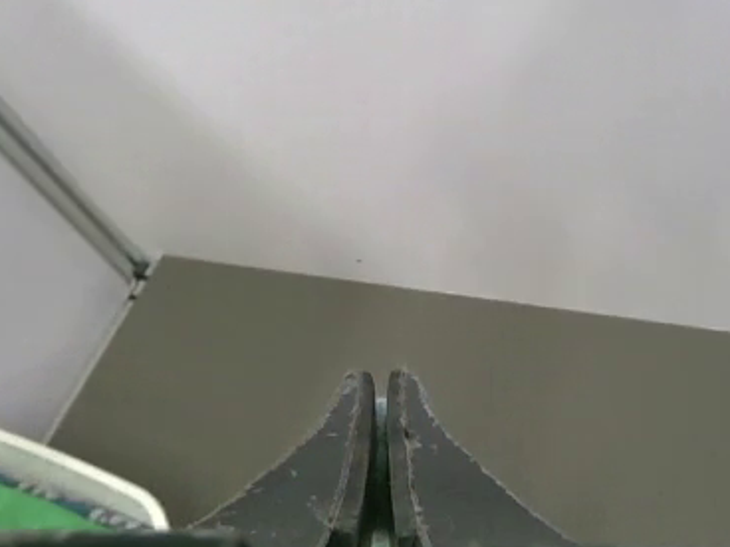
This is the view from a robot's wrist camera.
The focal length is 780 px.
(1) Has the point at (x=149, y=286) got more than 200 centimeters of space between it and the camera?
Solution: No.
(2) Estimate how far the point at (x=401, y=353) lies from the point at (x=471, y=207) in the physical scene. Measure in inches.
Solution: Approx. 7.1 inches.
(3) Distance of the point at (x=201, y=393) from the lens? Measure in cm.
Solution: Approx. 80.0 centimeters.
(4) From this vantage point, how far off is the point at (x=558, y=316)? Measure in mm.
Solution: Approx. 707 millimeters.
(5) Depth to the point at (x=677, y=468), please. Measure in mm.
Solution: Approx. 589 millimeters.
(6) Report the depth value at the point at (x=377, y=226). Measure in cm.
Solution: Approx. 71.2 centimeters.
